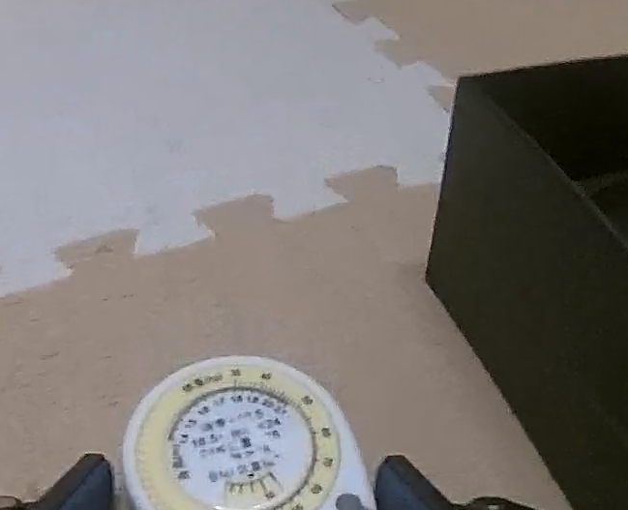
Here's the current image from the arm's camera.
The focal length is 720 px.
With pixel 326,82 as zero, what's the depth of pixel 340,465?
-147 millimetres.
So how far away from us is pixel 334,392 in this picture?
185 millimetres.
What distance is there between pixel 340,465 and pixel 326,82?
188 millimetres.
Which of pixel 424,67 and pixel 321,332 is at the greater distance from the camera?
Pixel 424,67.
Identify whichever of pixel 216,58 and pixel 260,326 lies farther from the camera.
Pixel 216,58.
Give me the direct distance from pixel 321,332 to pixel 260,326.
17 millimetres.
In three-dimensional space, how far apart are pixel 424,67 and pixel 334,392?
179 millimetres.
